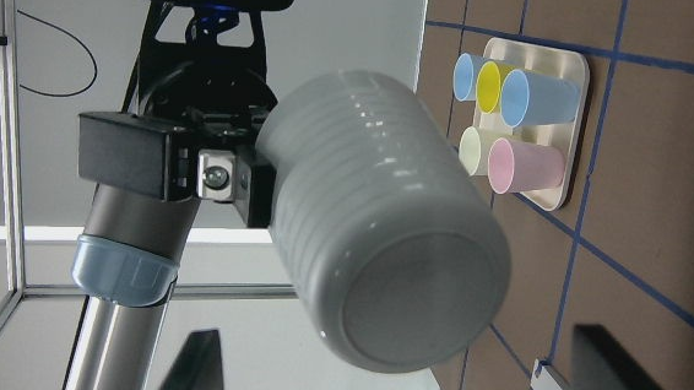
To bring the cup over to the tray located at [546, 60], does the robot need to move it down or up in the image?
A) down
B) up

B) up

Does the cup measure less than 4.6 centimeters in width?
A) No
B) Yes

A) No

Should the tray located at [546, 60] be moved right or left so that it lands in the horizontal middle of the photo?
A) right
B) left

B) left

